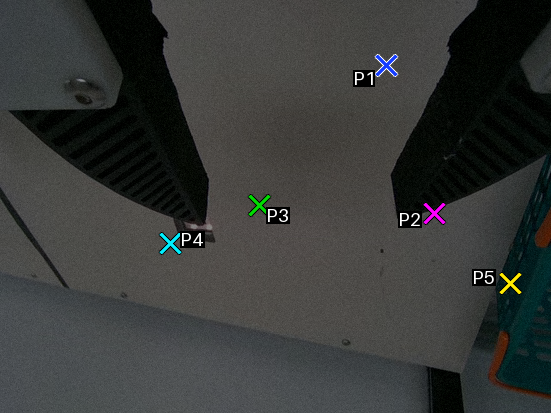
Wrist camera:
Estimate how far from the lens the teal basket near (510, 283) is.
Roughly 34.5 cm.

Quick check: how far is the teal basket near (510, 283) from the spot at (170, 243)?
About 44.6 cm.

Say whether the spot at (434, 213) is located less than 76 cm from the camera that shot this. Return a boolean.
True

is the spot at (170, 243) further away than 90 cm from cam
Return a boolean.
False

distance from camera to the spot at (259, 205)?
42.3 cm from the camera.

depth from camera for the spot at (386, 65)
The camera is 28.9 cm from the spot at (386, 65).

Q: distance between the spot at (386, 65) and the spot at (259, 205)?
approx 21.3 cm

